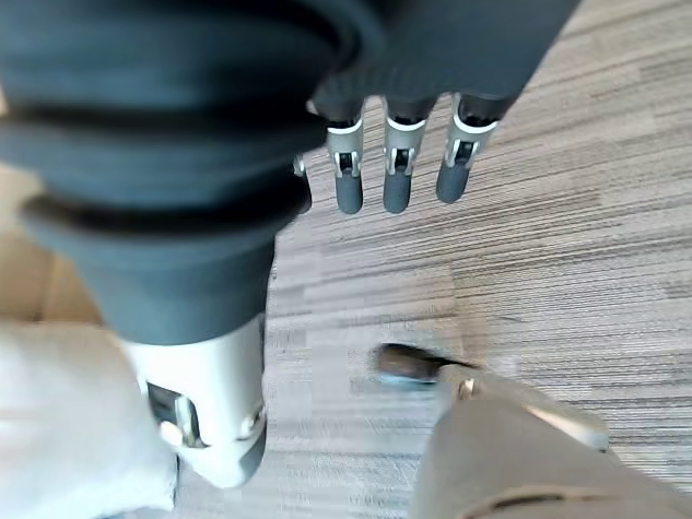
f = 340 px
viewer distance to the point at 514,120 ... 0.647 m
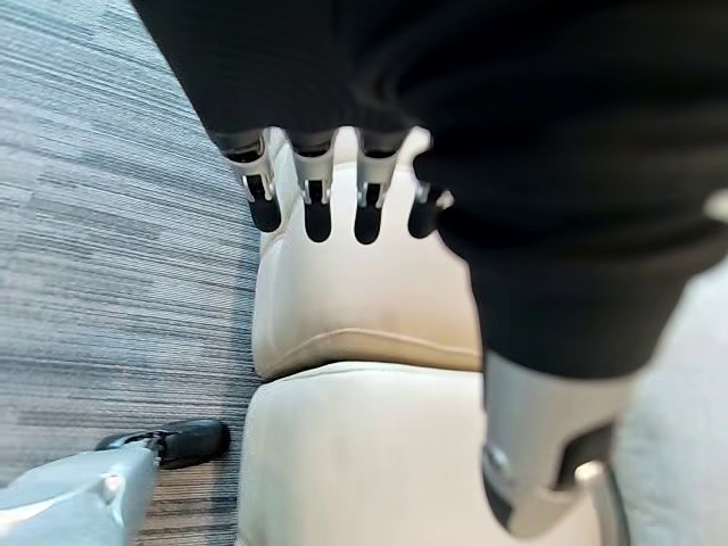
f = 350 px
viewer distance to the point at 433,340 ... 0.330 m
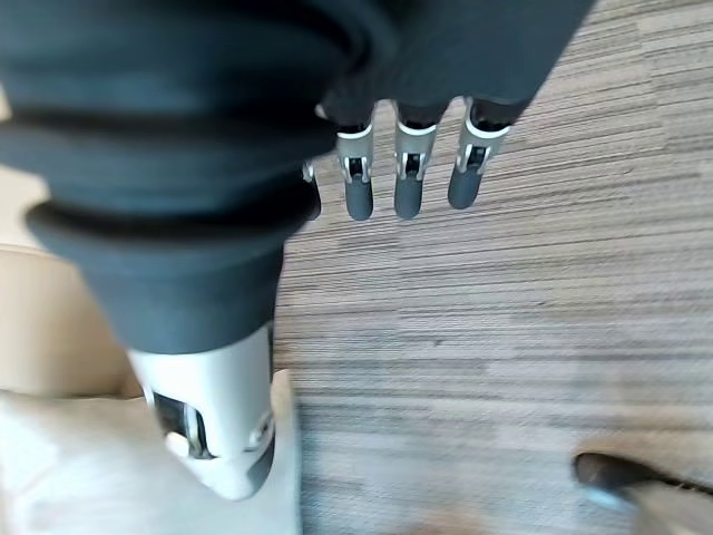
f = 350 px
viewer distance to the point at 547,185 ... 0.601 m
